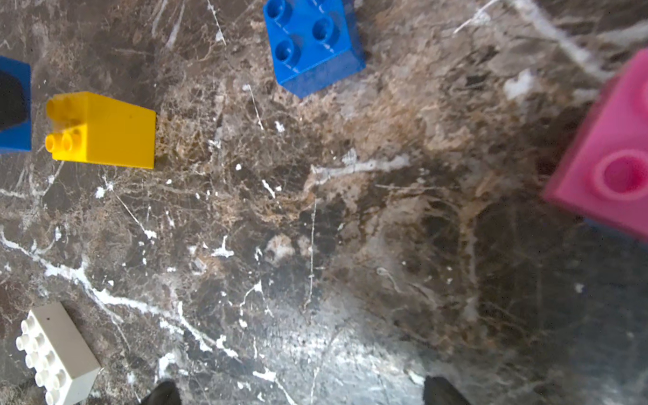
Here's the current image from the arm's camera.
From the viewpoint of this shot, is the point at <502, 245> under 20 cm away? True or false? True.
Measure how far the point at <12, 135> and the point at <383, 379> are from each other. approx 172 mm
